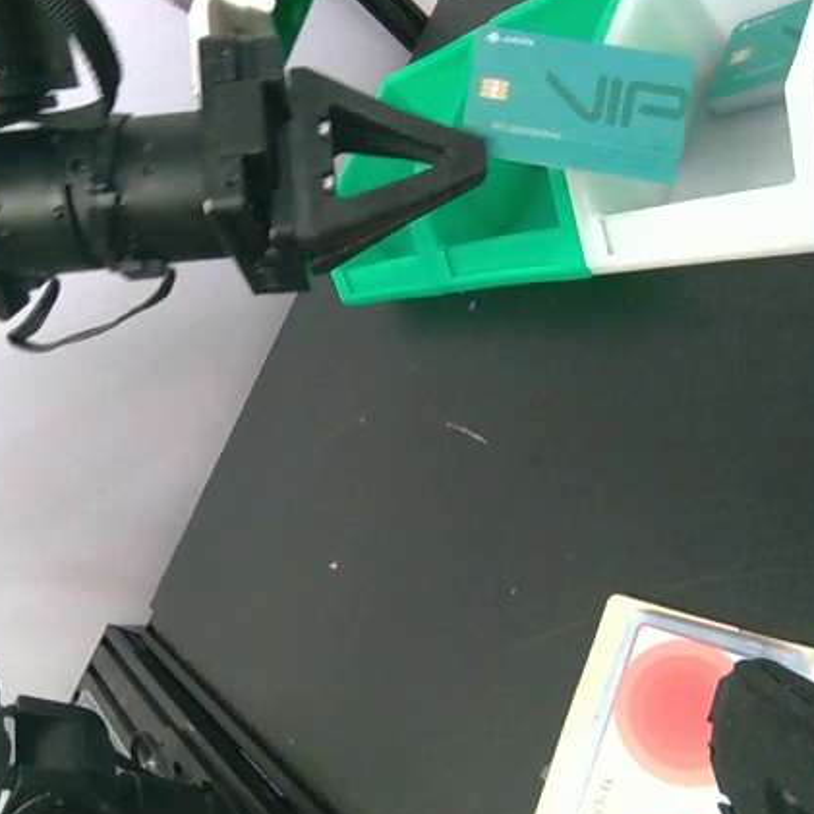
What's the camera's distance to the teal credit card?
0.29 m.
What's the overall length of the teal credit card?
0.09 m.
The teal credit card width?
0.05 m.
